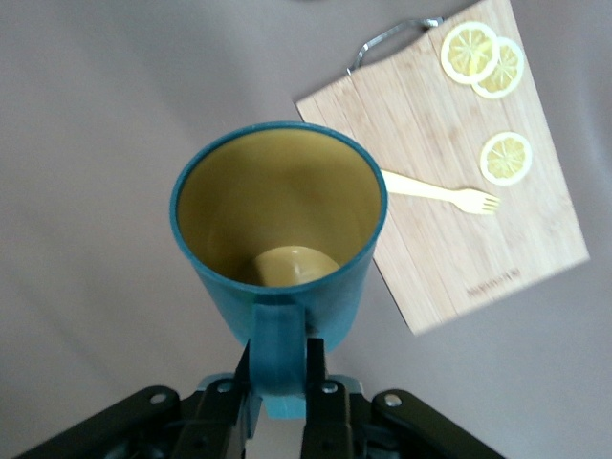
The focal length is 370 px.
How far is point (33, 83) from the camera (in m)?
0.408
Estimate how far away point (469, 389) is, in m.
0.536
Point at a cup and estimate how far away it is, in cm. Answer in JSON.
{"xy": [279, 205], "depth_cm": 19.6}
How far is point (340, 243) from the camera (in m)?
0.206
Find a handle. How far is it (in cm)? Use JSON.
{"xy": [277, 354], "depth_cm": 11.8}
